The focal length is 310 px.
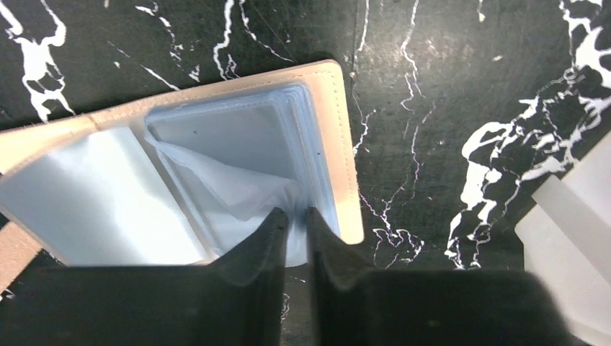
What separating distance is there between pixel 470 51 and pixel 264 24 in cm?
7.7

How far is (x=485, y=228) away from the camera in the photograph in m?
0.17

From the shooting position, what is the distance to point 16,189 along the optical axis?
118mm

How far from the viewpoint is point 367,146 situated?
0.14 metres

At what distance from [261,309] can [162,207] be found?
0.11 metres

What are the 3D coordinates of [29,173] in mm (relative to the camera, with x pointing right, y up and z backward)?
(-105, 1, -119)

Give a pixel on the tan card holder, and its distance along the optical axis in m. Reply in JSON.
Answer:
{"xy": [344, 144], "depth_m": 0.138}

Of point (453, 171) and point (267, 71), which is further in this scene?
point (453, 171)

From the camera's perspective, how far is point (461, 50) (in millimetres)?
114

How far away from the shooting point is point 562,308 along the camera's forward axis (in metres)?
0.13

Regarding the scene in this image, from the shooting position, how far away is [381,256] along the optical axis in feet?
0.62

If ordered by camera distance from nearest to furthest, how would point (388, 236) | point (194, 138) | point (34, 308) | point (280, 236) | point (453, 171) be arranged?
point (34, 308) → point (280, 236) → point (194, 138) → point (453, 171) → point (388, 236)

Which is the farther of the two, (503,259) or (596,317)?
(503,259)

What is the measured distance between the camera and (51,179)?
0.12 metres

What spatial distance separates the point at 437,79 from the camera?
121 mm

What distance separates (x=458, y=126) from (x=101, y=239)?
0.17 metres

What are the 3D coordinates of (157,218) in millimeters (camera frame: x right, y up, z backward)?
(-73, -22, -158)
